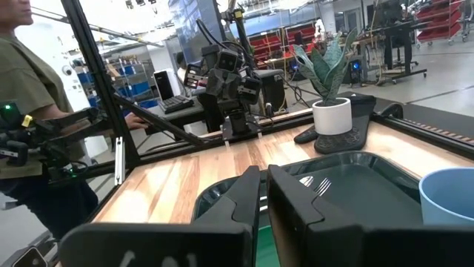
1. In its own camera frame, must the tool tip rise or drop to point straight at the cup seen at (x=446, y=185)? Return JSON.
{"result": "down"}
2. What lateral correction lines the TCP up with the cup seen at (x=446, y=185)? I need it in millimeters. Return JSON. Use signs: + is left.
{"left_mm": -209}
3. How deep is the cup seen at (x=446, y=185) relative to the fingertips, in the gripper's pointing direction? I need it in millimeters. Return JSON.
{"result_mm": 122}
